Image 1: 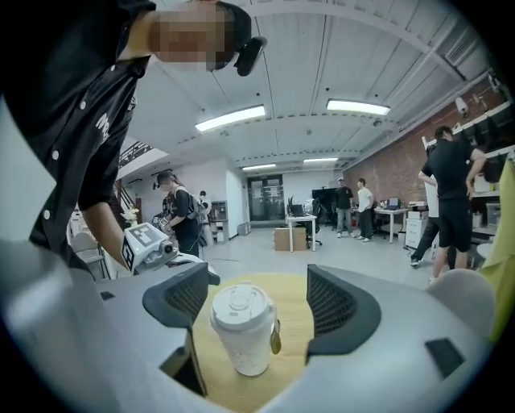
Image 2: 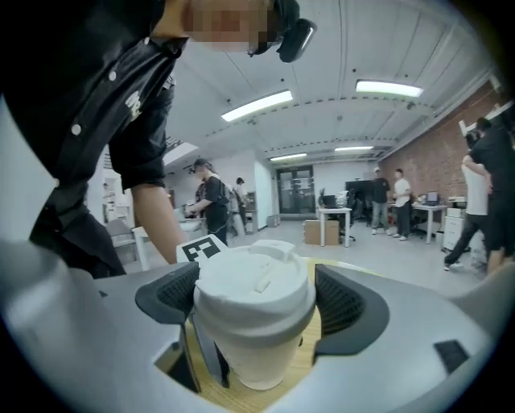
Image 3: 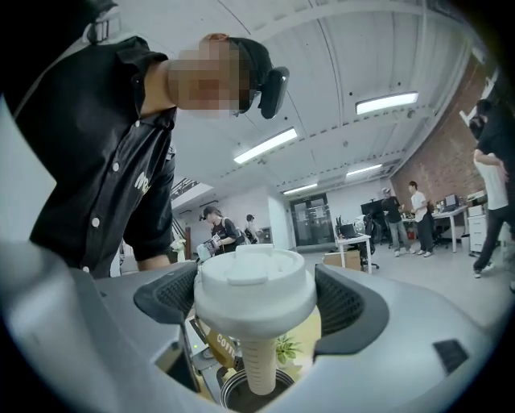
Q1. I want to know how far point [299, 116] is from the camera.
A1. About 1.77 meters

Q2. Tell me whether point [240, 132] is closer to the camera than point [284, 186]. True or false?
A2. True

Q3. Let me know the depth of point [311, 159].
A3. About 3.09 meters

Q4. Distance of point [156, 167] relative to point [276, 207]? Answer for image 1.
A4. About 5.32 meters

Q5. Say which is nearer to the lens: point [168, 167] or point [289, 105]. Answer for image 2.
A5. Point [289, 105]

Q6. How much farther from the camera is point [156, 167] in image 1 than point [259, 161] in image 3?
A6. 1.54 meters

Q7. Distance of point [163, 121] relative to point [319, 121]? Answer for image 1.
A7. About 3.74 meters

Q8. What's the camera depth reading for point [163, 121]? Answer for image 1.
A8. About 1.96 meters

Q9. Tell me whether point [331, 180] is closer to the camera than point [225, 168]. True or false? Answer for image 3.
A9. False

